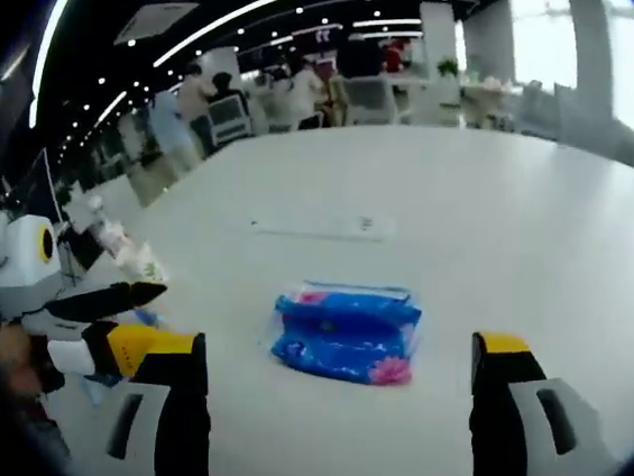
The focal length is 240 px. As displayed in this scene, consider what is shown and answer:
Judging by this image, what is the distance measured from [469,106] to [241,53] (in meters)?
3.115

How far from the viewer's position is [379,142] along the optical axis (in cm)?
61.5

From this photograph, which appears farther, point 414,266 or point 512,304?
point 414,266

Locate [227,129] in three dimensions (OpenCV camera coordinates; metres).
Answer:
(-1.036, -1.208, 2.364)

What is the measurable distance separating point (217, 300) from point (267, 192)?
273 millimetres

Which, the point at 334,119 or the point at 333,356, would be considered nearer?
the point at 333,356

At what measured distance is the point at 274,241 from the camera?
1.184 ft

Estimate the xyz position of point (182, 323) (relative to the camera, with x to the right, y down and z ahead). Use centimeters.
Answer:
(-18.2, 11.5, 26.8)

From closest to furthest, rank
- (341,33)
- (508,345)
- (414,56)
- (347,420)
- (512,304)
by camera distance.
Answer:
(508,345) → (347,420) → (512,304) → (341,33) → (414,56)

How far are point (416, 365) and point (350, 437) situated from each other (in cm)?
8.8

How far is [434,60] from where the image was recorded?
3.376 m

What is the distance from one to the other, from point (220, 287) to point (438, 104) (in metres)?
2.916

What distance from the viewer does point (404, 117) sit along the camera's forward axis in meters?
1.715

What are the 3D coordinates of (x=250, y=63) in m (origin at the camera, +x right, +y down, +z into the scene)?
(-0.971, -2.380, 2.548)

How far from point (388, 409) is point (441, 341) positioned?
0.268 ft

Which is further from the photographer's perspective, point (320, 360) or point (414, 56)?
point (414, 56)

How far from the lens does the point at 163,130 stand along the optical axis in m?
1.916

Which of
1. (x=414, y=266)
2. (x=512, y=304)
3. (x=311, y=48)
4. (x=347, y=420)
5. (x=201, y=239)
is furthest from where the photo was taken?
(x=311, y=48)

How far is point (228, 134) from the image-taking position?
7.885 feet

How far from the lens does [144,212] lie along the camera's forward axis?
619 millimetres

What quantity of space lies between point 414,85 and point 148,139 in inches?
190.94

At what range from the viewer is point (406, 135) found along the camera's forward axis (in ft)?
2.094

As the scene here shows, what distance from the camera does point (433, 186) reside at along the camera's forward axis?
39.0 centimetres
